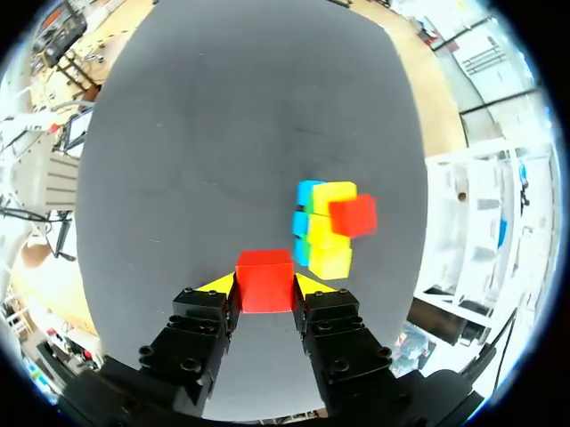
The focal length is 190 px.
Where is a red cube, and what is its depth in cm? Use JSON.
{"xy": [264, 271], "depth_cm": 8.9}
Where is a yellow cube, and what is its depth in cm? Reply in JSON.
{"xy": [329, 264], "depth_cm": 16.2}
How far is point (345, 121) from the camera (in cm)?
26.1
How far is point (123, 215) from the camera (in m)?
0.199
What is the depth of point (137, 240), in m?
0.204
